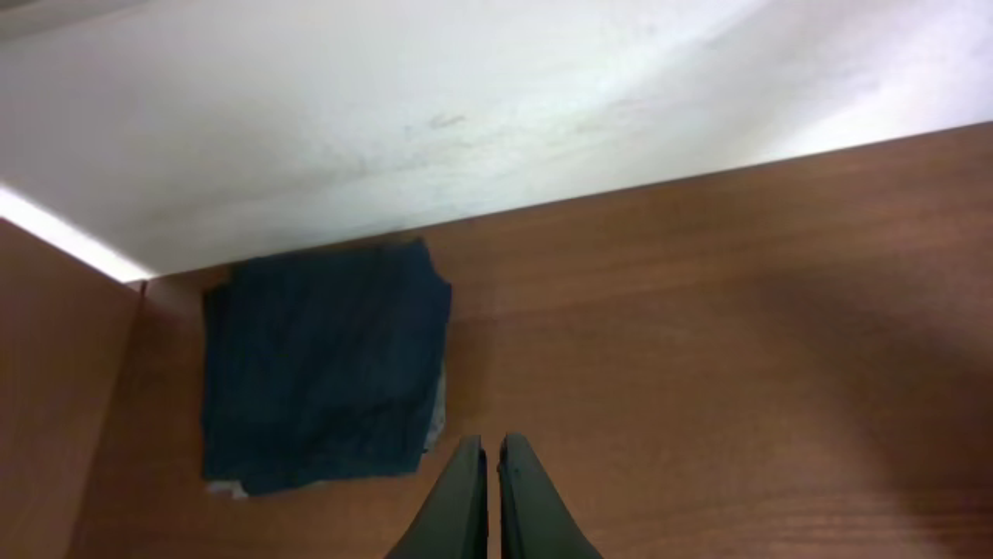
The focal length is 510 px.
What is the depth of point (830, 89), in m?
0.530
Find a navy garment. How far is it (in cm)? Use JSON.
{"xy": [329, 319], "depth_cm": 56.6}
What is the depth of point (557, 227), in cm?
64.4
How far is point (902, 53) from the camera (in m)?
0.496
